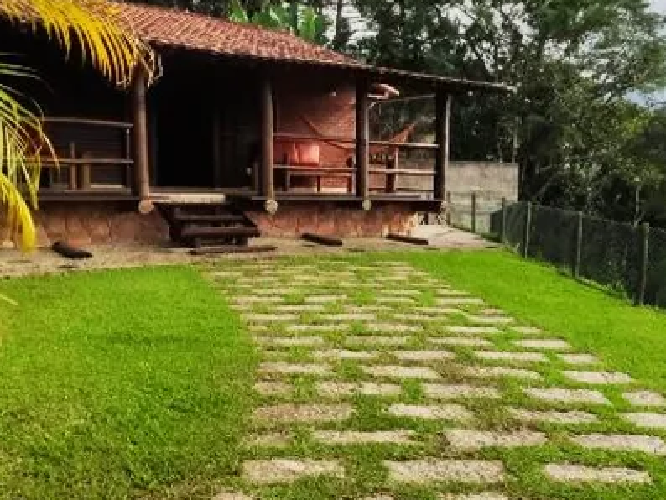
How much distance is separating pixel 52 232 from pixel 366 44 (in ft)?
64.6

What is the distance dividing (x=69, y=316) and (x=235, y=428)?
2.79 meters

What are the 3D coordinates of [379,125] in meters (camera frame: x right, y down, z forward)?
(1.66, -4.28, 23.95)

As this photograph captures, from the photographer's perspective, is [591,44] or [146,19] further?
[591,44]

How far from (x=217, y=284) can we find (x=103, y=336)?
8.12ft

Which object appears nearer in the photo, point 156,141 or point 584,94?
point 156,141

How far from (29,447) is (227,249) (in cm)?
665

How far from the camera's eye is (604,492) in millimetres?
2718

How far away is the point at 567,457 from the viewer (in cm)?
308

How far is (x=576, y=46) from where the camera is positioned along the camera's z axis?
24.3m

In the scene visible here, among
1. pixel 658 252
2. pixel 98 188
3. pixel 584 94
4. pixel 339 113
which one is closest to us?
pixel 658 252

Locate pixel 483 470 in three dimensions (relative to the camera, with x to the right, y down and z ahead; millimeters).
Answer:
(643, 932, 2904)

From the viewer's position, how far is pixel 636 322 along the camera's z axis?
6.30 m

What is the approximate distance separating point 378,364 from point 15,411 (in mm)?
2101

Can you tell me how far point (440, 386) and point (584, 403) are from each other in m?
0.82

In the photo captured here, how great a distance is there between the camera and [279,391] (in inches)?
152

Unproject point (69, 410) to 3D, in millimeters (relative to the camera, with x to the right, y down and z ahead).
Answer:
(-1265, 775, 3429)

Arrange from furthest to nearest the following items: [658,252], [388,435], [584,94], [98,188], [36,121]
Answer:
1. [584,94]
2. [98,188]
3. [658,252]
4. [388,435]
5. [36,121]

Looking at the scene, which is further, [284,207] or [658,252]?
[284,207]

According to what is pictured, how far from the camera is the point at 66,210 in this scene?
31.2 ft

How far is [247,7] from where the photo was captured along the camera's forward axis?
26.9 meters

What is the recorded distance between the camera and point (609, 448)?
322 centimetres

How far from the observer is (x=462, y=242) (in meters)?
12.4
